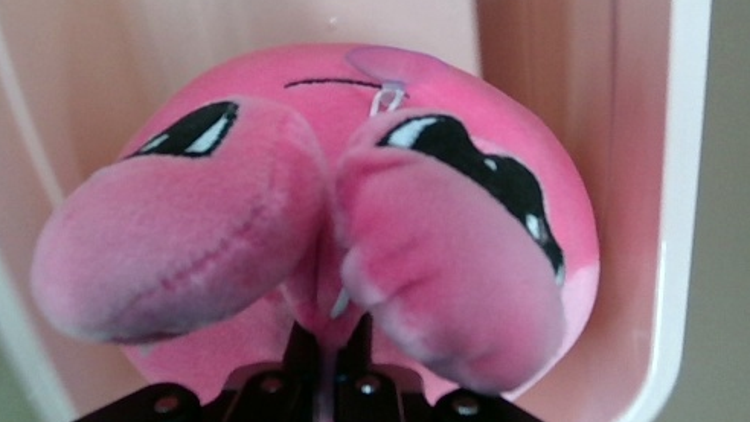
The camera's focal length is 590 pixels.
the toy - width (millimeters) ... 76
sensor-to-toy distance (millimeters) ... 122
